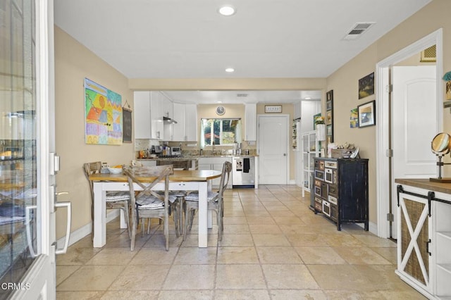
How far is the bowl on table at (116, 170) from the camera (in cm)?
317.4
